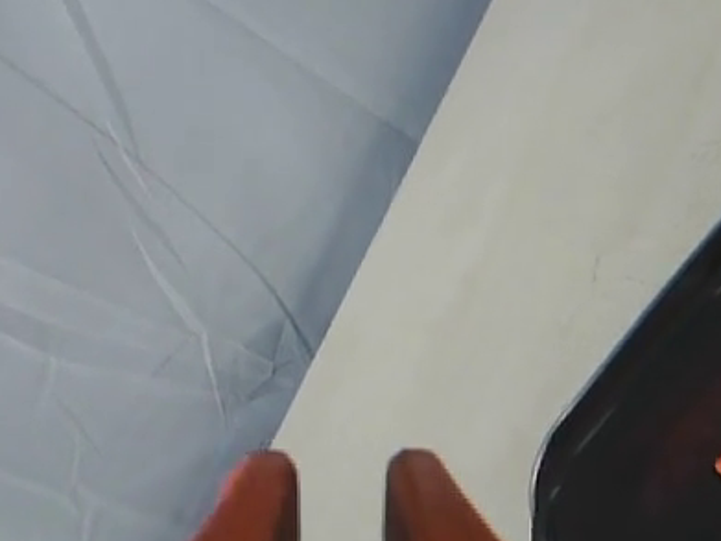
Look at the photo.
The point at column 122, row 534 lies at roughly 718 millimeters from the camera.
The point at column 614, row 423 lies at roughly 365 millimeters from the camera.
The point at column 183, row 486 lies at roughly 739 millimeters from the camera.
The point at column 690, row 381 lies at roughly 363 millimeters from the camera.
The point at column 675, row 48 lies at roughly 537 millimeters from the camera.
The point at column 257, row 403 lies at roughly 766 millimeters from the camera.
